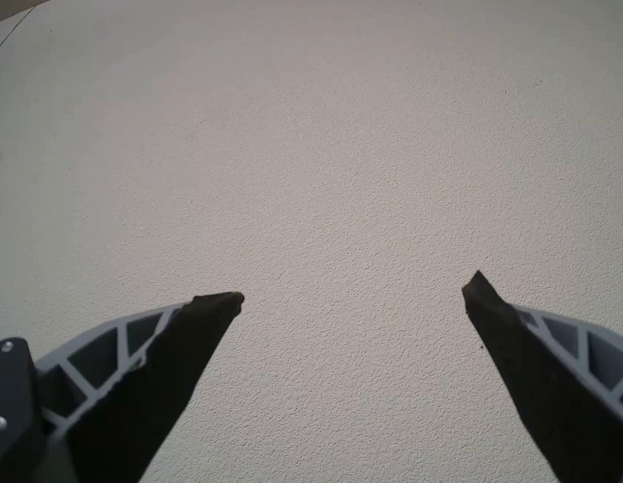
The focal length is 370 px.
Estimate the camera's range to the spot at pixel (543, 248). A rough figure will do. about 43 centimeters
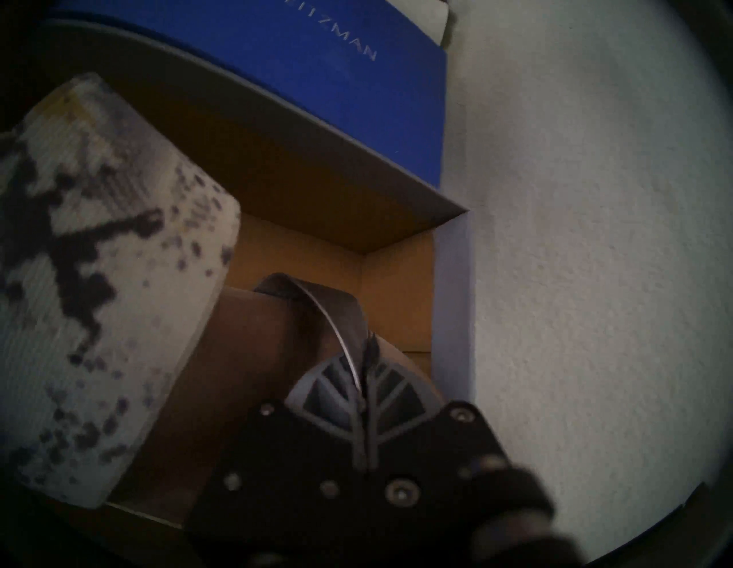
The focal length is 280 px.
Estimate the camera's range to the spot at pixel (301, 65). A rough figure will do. about 14 centimeters
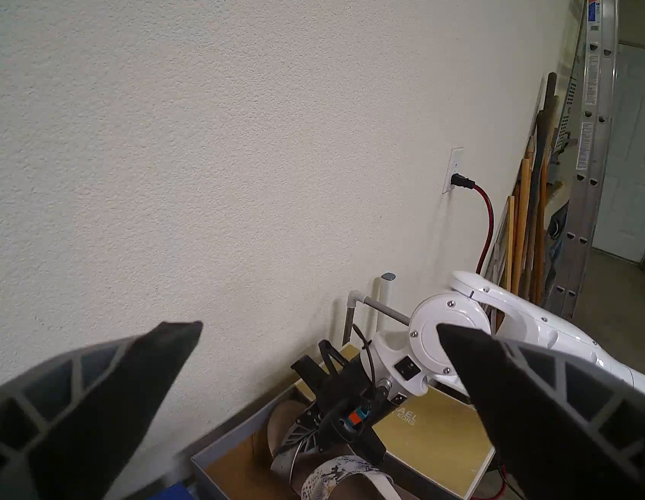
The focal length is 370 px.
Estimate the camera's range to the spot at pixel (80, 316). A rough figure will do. about 33 centimeters
